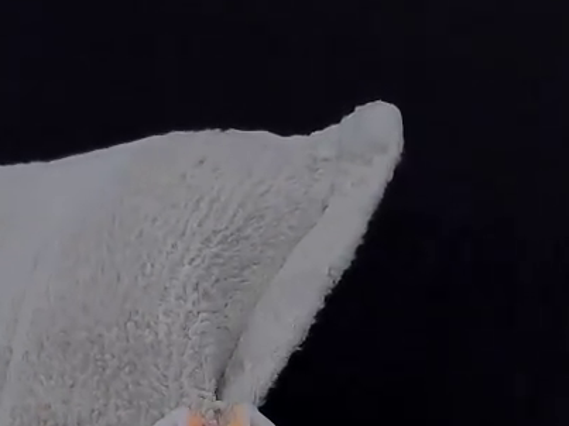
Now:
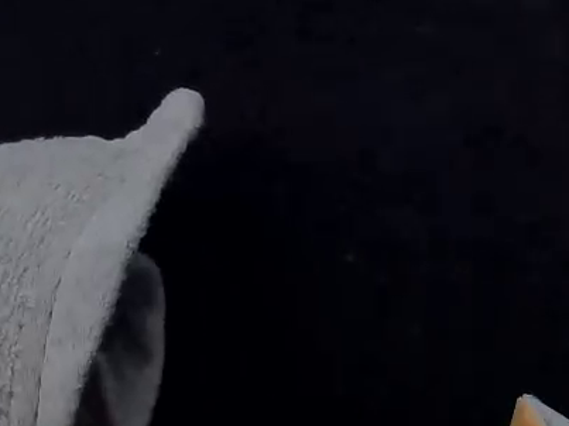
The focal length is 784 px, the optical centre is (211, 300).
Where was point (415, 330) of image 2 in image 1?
out of view
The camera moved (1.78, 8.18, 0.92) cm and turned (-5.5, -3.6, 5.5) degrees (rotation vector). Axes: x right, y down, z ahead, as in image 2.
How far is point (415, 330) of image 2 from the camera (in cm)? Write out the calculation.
Match in image 1: out of view, so can't triangulate
Depth ≈ 15.5 cm
